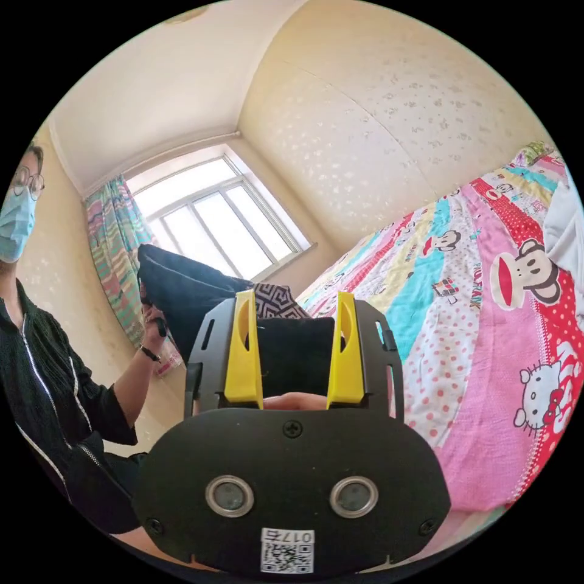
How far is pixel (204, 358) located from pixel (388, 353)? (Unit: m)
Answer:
0.087 metres
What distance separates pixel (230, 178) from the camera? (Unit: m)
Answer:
1.949 metres
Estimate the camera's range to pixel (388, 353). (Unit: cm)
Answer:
7.2 centimetres
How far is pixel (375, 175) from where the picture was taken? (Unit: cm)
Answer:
120.7 centimetres
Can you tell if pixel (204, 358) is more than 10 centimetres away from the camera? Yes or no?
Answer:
no
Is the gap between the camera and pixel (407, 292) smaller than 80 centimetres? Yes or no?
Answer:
yes
